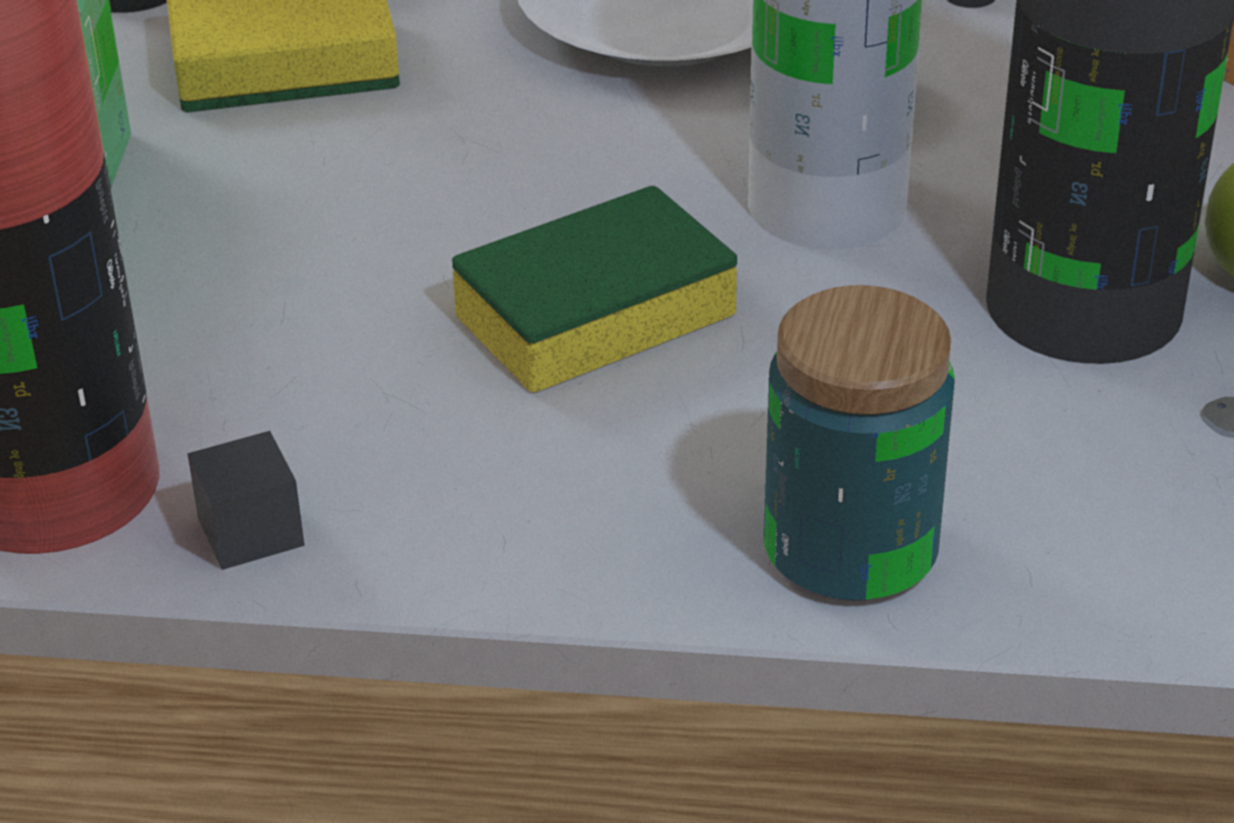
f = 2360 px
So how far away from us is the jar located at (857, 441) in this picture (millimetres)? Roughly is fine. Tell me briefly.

Somewhere near 859 mm.

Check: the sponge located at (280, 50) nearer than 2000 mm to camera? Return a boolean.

true

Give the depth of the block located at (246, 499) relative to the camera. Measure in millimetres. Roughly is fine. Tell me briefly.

About 919 mm.

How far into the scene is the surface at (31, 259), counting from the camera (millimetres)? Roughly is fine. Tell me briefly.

Roughly 862 mm.

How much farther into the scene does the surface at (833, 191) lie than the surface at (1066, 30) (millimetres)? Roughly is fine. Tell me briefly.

The gap is 142 mm.

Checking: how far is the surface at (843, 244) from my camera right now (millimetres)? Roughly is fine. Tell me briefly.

I'd say 1102 mm.

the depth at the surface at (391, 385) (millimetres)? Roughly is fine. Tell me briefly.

Approximately 1026 mm.

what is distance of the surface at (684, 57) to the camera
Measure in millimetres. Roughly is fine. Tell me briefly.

Somewhere near 1198 mm.

